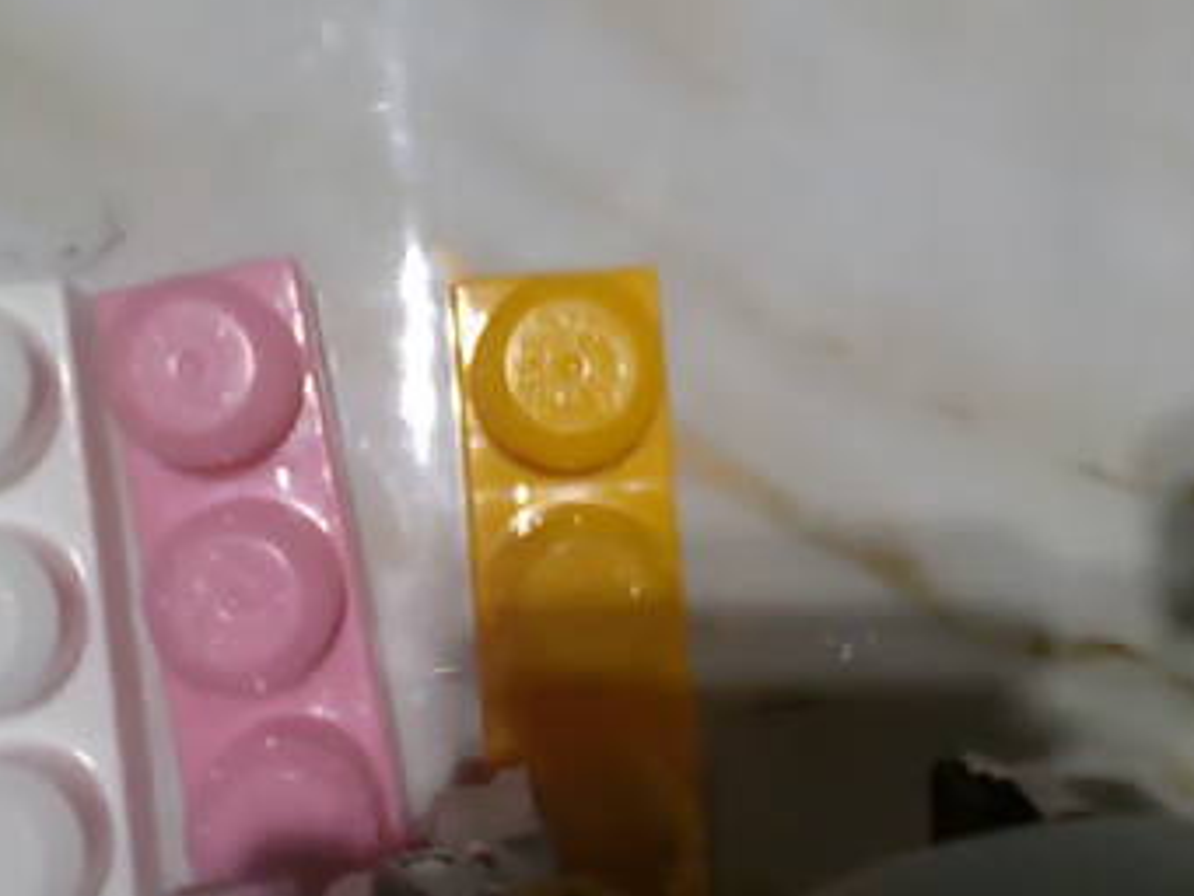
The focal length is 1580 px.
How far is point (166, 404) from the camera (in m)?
0.214
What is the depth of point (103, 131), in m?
0.253
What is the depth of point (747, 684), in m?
0.251
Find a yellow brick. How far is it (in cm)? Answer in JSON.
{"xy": [561, 362], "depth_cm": 21.8}
